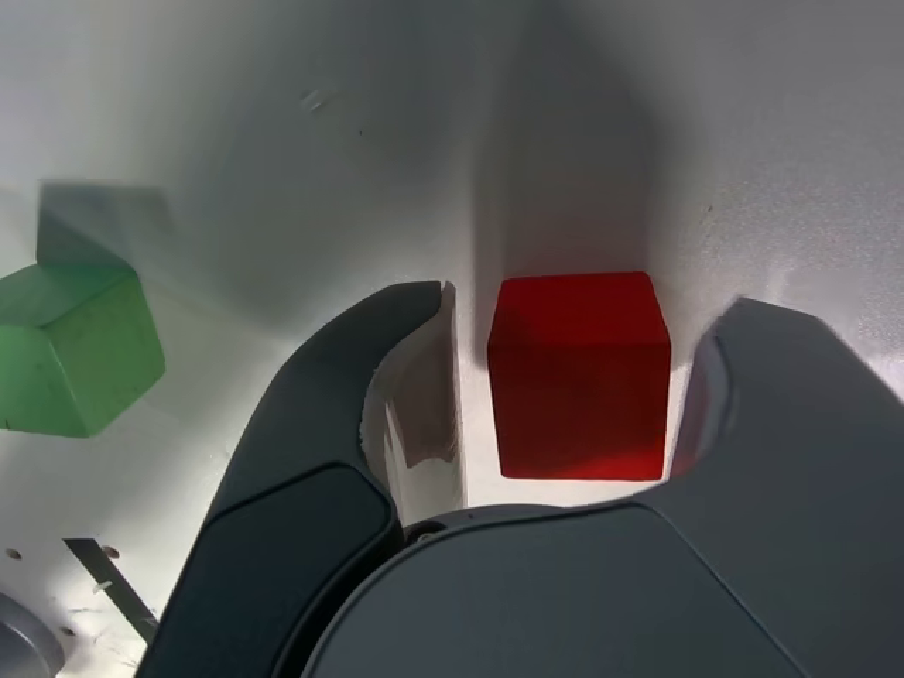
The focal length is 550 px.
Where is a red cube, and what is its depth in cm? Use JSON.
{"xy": [579, 376], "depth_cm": 11.9}
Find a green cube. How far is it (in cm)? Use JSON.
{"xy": [71, 346], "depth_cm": 15.6}
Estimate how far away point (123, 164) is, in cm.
16.0
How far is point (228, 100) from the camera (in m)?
0.145
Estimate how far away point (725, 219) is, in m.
0.139
